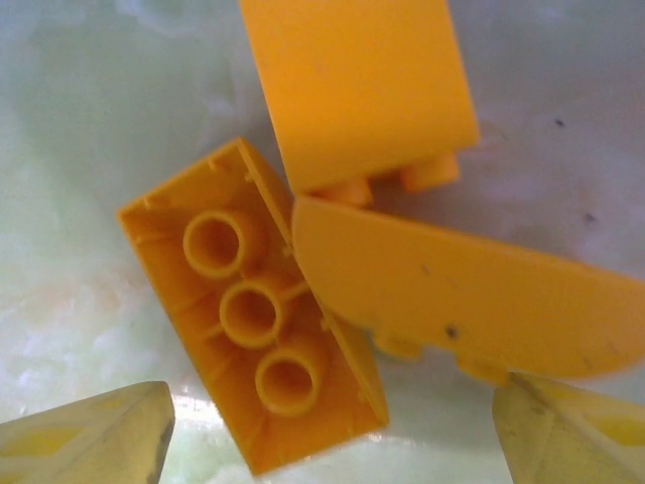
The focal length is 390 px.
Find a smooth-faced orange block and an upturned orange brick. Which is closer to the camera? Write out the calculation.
Smooth-faced orange block: pixel (359, 86), depth ~ 6.3 cm
Upturned orange brick: pixel (252, 313), depth ~ 8.5 cm
Compare the depths: 6.3 < 8.5
Closer to the camera: smooth-faced orange block
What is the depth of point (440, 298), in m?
0.064
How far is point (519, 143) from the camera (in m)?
0.089
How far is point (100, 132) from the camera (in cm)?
10.4
